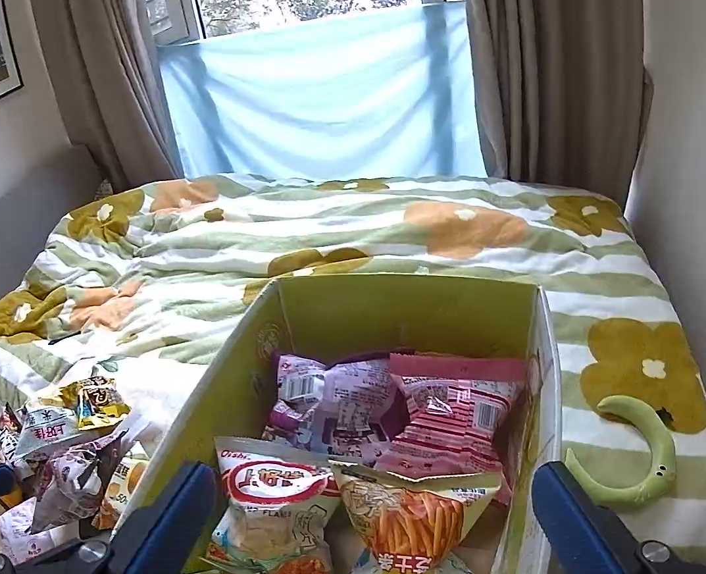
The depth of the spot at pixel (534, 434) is 237 mm.
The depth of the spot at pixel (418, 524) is 209 mm.
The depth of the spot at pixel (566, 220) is 950 mm.
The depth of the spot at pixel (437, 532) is 205 mm.
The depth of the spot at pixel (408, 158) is 1502 mm.
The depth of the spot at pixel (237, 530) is 231 mm.
